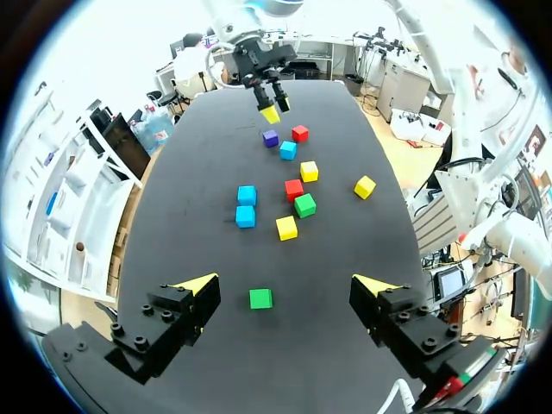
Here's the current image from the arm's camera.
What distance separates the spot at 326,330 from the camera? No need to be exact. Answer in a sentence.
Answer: Seen from the camera, the spot at 326,330 lies at a depth of 10 in.
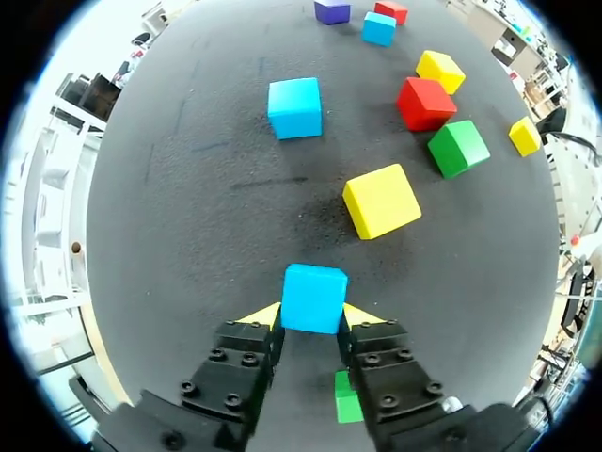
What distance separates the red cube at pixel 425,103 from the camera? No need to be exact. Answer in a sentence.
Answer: Seen from the camera, the red cube at pixel 425,103 lies at a depth of 4 in.
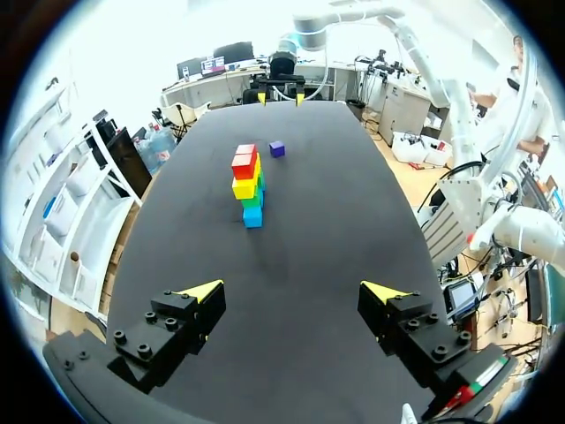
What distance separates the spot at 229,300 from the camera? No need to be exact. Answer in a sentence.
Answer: Seen from the camera, the spot at 229,300 lies at a depth of 11 in.
